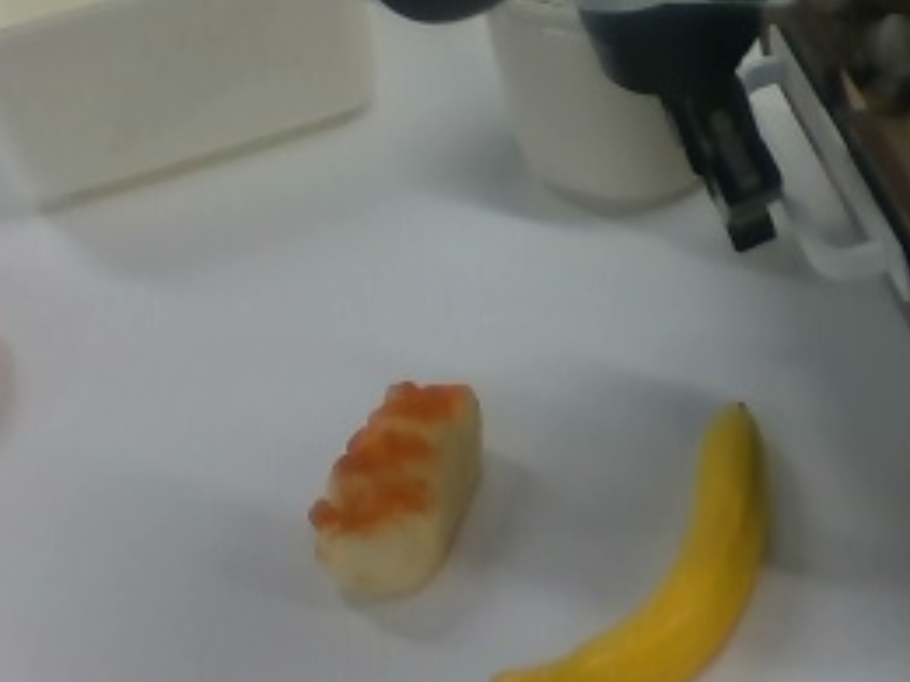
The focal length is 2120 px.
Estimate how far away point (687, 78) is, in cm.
89.1
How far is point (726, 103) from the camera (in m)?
0.904
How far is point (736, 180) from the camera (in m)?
0.904
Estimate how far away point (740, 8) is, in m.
0.890
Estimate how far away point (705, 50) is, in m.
0.885
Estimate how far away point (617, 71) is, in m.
0.900
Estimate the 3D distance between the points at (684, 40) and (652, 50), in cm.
1.4
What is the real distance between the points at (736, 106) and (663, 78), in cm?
3.6
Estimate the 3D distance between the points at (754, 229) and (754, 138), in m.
0.056
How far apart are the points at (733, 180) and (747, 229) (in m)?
0.082
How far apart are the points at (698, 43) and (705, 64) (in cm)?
1.2
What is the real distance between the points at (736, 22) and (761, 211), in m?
0.125
